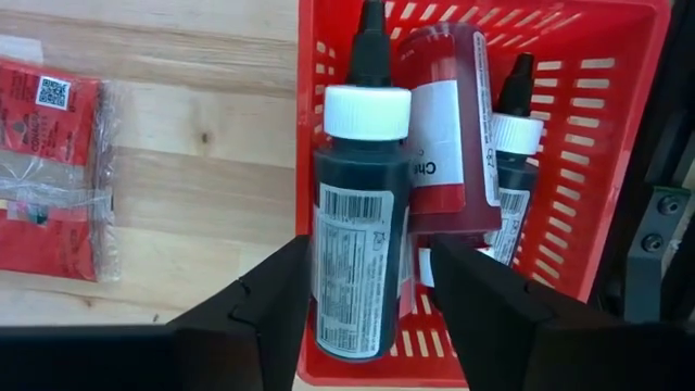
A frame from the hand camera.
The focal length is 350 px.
- Suppose a robot drags the basket at pixel (592, 38) a little to the left. Relative to the image, is that toward the centre or away from the centre?
- Toward the centre.
- If this photo were printed and then turned round through a full circle, which side would the basket at pixel (592, 38) be on, left or right?
- Right.
